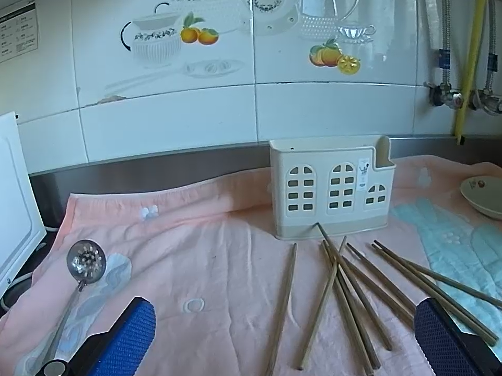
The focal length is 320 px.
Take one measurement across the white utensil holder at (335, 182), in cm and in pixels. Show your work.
Real size ≈ 15.5 cm
Edge pixels: (331, 137), (336, 234)
Apparent size = √((336 - 331)² + (234 - 137)²) = 97 px
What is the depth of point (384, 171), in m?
0.480
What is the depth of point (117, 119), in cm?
50.7
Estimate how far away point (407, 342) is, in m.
0.303
